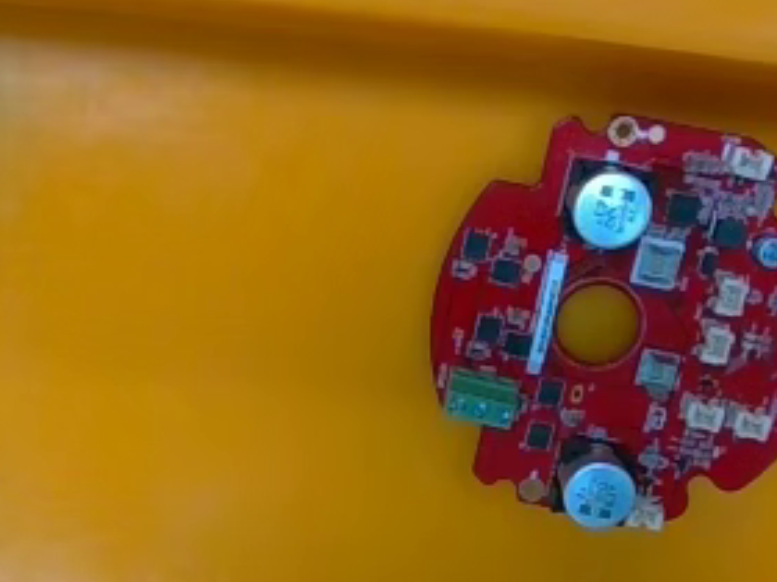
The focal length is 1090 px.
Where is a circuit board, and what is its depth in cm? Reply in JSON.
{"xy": [736, 333], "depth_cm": 24.3}
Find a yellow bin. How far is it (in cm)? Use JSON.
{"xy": [92, 112], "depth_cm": 23.2}
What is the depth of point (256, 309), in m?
0.25
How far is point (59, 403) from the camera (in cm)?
25.5
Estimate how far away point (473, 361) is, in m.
0.25
